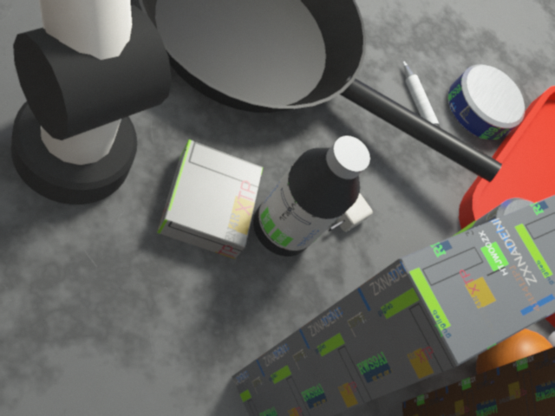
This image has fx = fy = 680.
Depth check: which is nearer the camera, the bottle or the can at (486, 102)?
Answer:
bottle
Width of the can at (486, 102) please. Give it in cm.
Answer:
8.2
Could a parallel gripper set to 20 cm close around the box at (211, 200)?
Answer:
Yes
